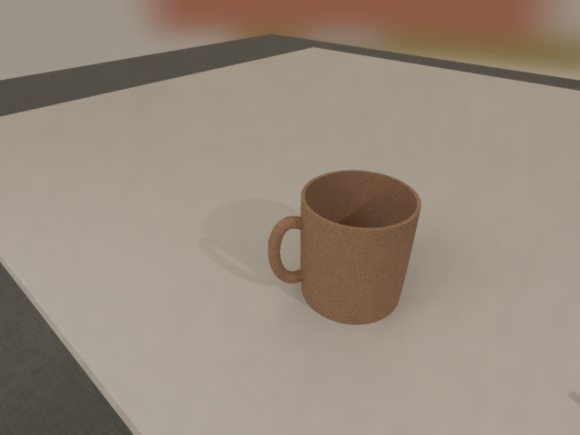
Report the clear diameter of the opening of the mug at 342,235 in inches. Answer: 3.3
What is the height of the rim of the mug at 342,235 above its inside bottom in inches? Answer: 3.5
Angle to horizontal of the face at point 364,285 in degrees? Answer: 89
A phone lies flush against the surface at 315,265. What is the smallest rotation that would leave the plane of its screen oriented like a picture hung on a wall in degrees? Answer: 1
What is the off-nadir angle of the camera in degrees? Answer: 57
